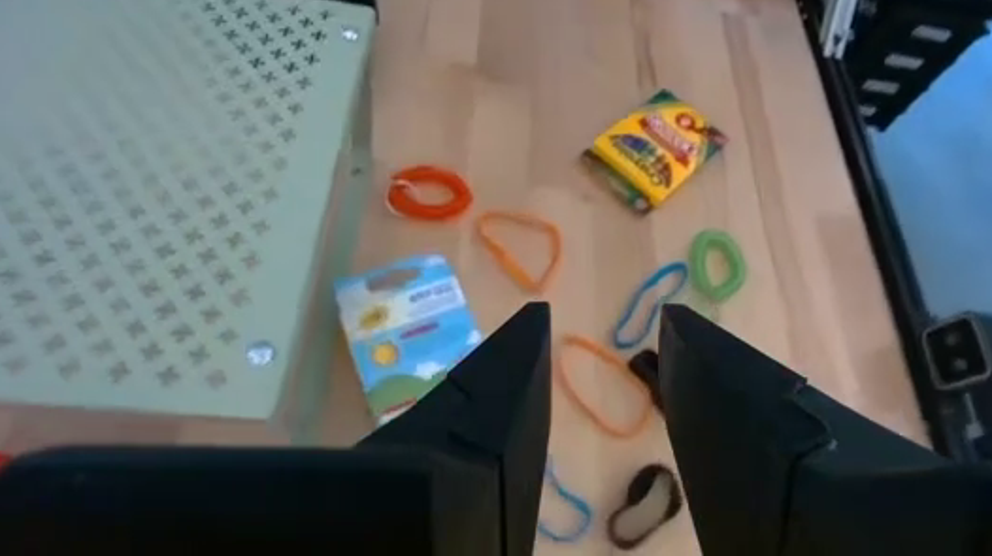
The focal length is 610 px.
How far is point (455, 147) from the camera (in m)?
0.46
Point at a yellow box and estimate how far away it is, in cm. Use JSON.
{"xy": [661, 142], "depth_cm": 48.1}
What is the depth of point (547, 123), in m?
0.49
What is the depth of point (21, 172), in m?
0.24
